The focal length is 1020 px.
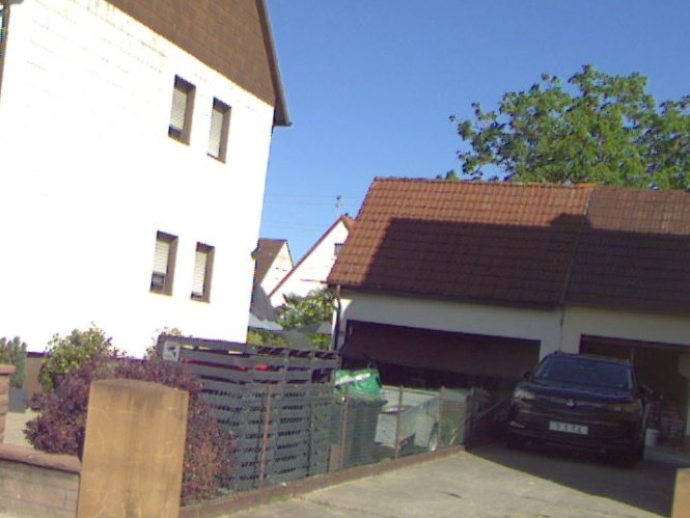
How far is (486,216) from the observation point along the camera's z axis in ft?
87.4

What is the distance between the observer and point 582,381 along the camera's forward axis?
1908cm

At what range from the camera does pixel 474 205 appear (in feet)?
88.9

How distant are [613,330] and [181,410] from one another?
18895 millimetres

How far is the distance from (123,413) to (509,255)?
19798 millimetres

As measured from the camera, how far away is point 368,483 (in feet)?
35.1

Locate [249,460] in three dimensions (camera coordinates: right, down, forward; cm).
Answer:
(-77, 158, 833)

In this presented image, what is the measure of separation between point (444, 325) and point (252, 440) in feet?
55.7

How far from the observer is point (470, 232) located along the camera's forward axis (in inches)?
1038

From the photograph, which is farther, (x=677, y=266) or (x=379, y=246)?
(x=379, y=246)

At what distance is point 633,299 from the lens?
78.2 feet

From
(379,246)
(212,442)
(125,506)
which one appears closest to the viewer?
(125,506)

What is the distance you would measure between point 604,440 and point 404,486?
19.5 feet

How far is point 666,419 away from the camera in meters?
25.3

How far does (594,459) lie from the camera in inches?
695

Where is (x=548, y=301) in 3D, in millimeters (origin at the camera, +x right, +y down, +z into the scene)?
(4277, 941, 24008)

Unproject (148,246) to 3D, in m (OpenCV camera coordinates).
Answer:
(-3.41, -0.22, 17.75)

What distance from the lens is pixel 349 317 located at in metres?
25.8

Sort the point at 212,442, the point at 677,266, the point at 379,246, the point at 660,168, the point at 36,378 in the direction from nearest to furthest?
1. the point at 212,442
2. the point at 36,378
3. the point at 677,266
4. the point at 379,246
5. the point at 660,168

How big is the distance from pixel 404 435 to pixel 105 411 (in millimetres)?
6469

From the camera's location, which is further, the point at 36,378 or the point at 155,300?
the point at 155,300

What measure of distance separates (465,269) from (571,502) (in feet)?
45.8

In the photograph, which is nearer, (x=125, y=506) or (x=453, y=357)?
(x=125, y=506)
